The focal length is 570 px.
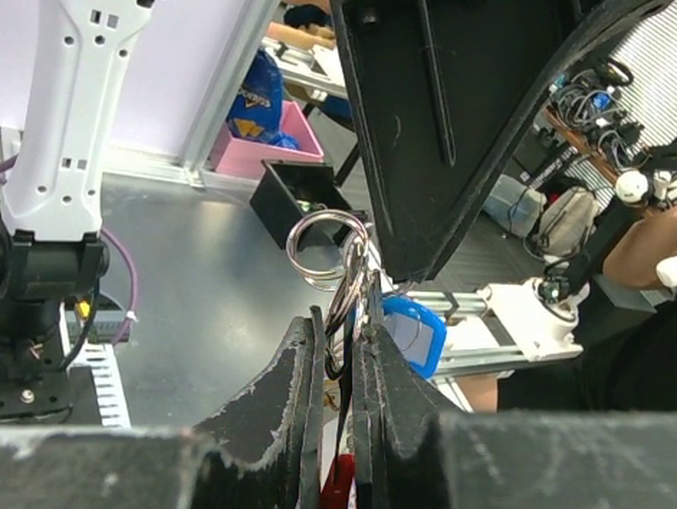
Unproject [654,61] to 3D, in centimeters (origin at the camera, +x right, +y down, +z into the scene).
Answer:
(217.9, -133.3, 380.9)

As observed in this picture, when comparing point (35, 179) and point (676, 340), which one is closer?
point (35, 179)

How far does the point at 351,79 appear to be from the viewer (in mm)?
154

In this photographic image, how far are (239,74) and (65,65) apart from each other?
16.65 inches

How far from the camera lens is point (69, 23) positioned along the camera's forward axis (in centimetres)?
35.4

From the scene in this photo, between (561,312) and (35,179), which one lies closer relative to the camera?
(35,179)

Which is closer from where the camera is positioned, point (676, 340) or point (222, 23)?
point (222, 23)

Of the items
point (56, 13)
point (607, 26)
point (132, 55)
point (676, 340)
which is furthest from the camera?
point (676, 340)

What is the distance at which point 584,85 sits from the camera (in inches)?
113.13

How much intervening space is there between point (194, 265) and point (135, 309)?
114mm

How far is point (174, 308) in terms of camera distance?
647mm

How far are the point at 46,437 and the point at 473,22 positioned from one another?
5.82 inches

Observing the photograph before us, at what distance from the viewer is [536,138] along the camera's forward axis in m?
3.917

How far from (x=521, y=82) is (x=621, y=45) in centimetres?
455.7

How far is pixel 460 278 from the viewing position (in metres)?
2.844

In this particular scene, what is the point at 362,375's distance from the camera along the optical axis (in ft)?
0.326

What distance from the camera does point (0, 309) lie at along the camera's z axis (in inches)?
18.78

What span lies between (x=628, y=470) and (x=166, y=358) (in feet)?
1.968

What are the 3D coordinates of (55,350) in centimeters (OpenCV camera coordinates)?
(-26.2, 8.8, 52.5)

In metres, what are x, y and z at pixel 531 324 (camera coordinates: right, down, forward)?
(0.317, 0.115, 0.919)

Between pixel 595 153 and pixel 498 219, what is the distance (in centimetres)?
109.1

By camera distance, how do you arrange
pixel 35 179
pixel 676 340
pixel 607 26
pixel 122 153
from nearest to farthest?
pixel 607 26 → pixel 35 179 → pixel 122 153 → pixel 676 340

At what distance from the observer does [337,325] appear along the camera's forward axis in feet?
0.450
